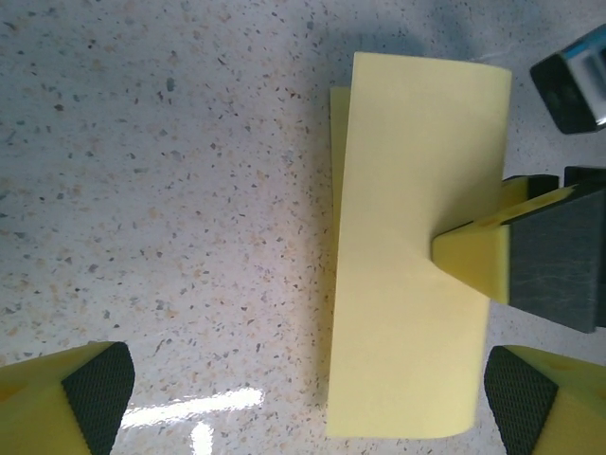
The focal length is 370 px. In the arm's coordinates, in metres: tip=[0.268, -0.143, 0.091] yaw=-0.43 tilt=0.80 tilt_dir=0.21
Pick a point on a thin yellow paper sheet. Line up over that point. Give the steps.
Thin yellow paper sheet: pixel (426, 128)
Going straight down, the gripper lands at: (186, 302)
Error right in the picture ~ 0.098 m
Error up in the picture ~ 0.079 m
Picture right, in the arm's axes = (cos(yaw), sin(yaw)) = (cos(-0.43), sin(-0.43)) = (0.909, -0.417)
Picture up, in the arm's axes = (-sin(yaw), cos(yaw)) = (0.417, 0.909)
Move = error right * picture right + error up * picture up = 0.098 * (0.909, -0.417) + 0.079 * (0.417, 0.909) = (0.122, 0.031) m
Goal = tip + move = (0.268, -0.143) + (0.122, 0.031) = (0.390, -0.112) m
Length of the move = sqrt(0.122**2 + 0.031**2) = 0.126 m
Lined up before moving (within 0.02 m)? 0.126 >= 0.02, so no
